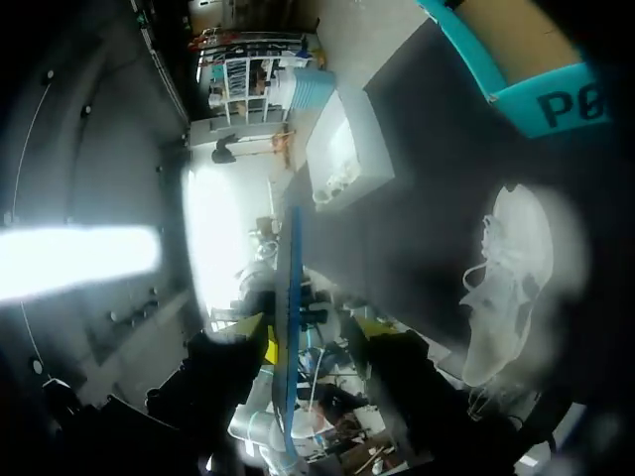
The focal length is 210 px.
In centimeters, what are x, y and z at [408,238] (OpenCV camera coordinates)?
(23.7, -0.4, 47.1)

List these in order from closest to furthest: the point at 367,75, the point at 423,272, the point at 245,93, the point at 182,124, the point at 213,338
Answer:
the point at 213,338
the point at 423,272
the point at 367,75
the point at 245,93
the point at 182,124

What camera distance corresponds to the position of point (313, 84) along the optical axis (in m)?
1.993

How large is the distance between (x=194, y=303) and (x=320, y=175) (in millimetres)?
4837

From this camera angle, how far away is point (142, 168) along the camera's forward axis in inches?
109.02

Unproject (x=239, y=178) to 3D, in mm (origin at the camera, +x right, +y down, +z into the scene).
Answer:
(-1659, -1452, 4542)

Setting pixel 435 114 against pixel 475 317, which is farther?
pixel 435 114

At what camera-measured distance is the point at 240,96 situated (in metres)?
3.215

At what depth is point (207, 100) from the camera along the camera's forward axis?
391.5cm

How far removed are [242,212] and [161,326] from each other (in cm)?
300.1

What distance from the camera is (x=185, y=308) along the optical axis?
420.6 cm

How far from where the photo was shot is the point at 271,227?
4377 millimetres

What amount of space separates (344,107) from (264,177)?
4.532 m

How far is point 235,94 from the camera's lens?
3.108 metres

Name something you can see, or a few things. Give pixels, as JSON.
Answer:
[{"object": "insole", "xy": [293, 317]}, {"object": "teal shoebox", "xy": [516, 59]}]

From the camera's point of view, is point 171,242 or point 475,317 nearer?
point 475,317

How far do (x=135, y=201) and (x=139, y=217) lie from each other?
33.8 cm

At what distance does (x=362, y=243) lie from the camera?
0.700 m
